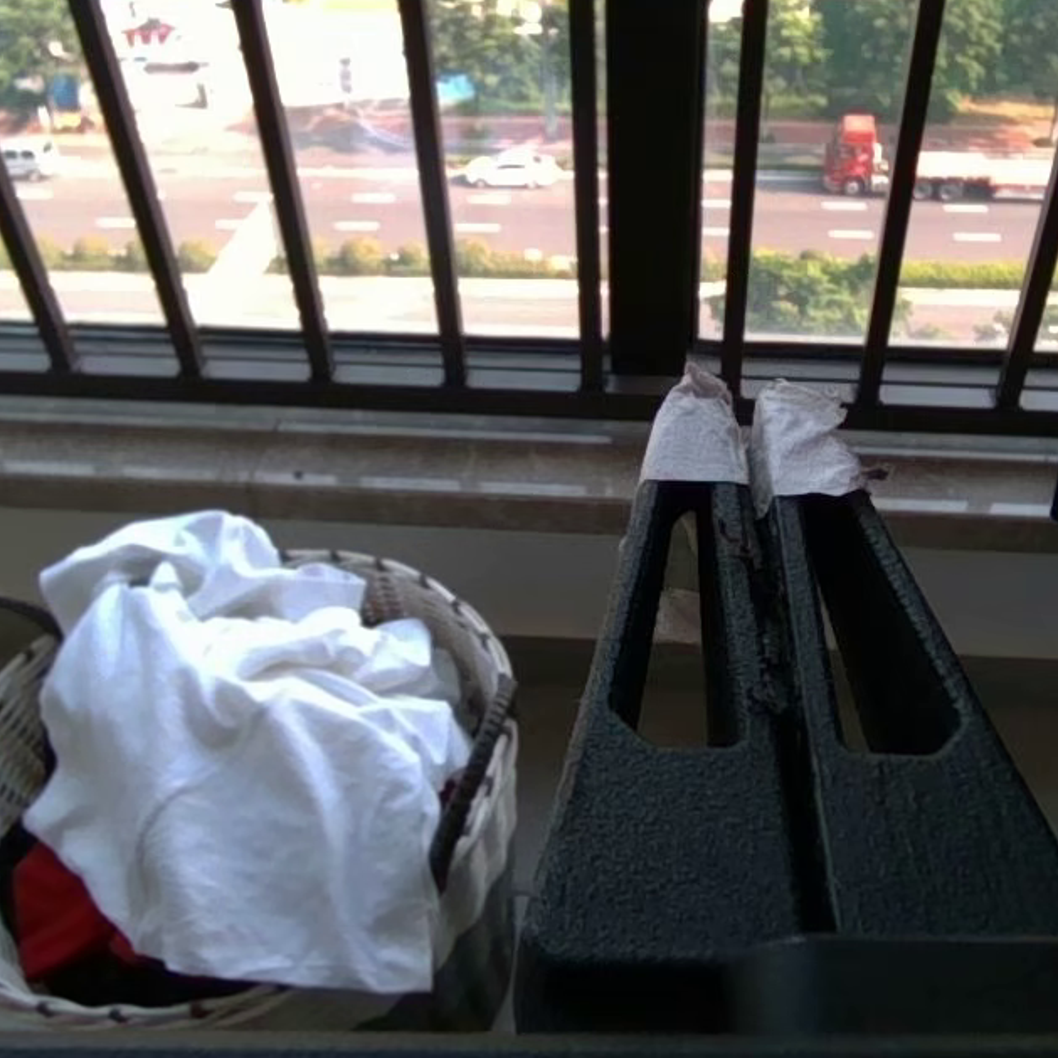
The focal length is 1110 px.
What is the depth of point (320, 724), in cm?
67.4
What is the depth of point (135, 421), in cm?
110.4
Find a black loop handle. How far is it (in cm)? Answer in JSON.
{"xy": [500, 698], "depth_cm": 67.0}
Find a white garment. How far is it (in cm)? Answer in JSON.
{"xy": [253, 724], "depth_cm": 66.2}
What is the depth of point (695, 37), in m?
0.875
